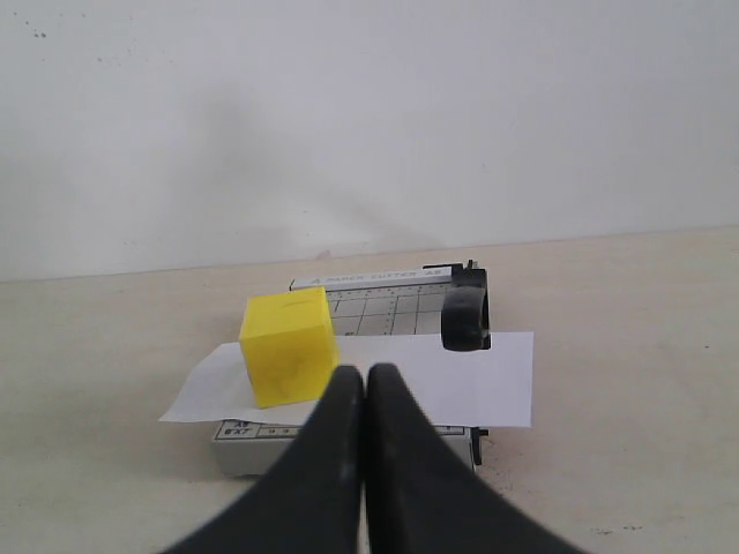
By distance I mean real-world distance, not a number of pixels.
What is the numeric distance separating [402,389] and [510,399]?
0.293 m

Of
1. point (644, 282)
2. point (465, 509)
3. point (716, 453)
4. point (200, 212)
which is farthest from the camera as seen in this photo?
point (200, 212)

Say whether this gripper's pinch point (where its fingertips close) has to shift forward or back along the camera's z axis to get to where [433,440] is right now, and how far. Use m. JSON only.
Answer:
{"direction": "back", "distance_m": 0.034}

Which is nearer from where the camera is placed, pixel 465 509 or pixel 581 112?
pixel 465 509

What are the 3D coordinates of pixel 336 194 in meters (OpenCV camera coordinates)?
(-0.038, -0.072, 0.689)

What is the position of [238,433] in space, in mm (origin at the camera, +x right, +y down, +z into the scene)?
(-90, 125, 397)

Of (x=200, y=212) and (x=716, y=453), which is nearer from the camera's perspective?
(x=716, y=453)

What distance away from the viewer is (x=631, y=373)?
43.9cm

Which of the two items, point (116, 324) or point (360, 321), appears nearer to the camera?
point (360, 321)

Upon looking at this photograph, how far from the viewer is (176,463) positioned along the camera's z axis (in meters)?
0.436

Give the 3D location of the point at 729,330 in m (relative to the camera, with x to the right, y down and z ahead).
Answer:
(0.291, 0.062, 0.463)

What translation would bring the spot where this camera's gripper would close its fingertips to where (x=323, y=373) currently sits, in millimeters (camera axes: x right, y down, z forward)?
(-31, 54, 286)

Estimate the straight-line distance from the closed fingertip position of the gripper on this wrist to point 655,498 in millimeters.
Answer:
297

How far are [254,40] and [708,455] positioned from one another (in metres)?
0.559

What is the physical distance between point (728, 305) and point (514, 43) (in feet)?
1.033

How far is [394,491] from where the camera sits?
73 mm

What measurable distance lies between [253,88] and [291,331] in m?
0.364

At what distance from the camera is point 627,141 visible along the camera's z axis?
1.969 feet

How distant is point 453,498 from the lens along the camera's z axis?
7.1 centimetres

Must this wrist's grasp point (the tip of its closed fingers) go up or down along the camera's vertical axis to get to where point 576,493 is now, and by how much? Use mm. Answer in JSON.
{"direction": "down", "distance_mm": 115}

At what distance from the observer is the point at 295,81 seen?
2.089 feet

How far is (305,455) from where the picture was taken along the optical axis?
0.081m

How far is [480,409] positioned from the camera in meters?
0.372

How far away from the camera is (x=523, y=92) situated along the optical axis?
1.959 ft

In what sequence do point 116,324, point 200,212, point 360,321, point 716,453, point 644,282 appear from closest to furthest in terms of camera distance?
1. point 716,453
2. point 360,321
3. point 644,282
4. point 116,324
5. point 200,212

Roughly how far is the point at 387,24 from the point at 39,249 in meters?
0.582

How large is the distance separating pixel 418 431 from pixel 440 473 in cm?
1.2
